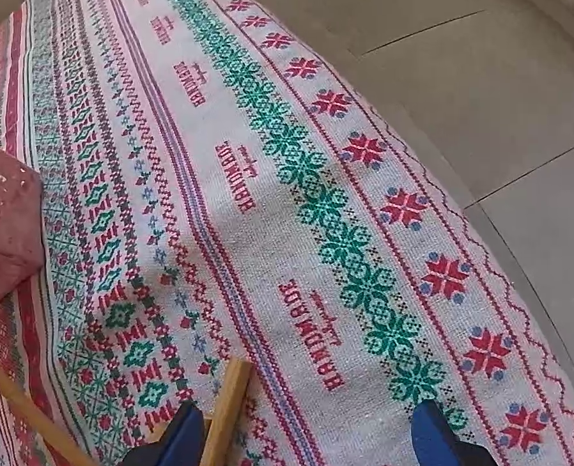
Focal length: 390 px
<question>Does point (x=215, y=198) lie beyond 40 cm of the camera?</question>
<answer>No</answer>
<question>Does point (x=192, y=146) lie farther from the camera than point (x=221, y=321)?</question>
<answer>Yes</answer>
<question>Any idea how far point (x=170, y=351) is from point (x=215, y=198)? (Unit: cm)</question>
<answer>6</answer>
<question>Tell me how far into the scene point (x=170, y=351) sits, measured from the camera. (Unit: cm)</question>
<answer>14</answer>
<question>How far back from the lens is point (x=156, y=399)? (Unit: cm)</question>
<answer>14</answer>
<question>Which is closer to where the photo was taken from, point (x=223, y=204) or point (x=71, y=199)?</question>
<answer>point (x=223, y=204)</answer>
